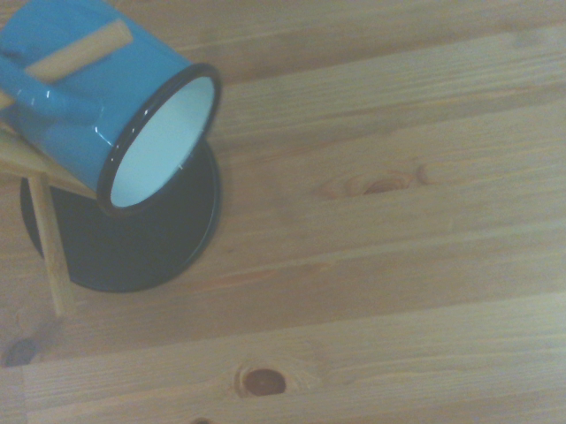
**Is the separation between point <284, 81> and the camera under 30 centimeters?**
nope

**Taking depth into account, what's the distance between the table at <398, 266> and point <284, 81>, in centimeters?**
16.6 centimeters

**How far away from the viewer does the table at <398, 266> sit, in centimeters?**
39.4 centimeters

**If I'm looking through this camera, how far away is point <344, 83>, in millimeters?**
412 millimeters

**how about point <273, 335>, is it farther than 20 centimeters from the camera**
yep

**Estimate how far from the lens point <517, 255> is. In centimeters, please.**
38.6 centimeters

